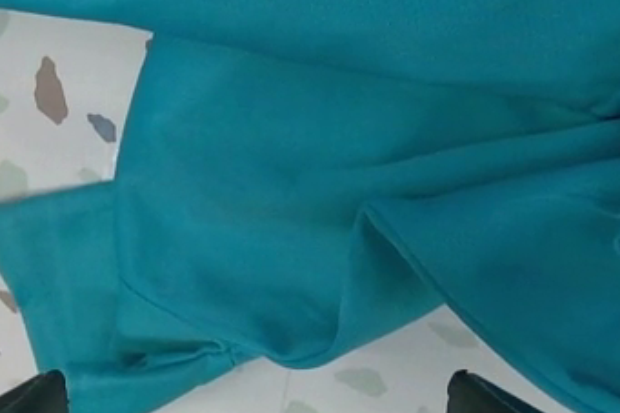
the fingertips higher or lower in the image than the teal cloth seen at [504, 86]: lower
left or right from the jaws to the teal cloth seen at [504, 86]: right
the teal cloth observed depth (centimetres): 16.7
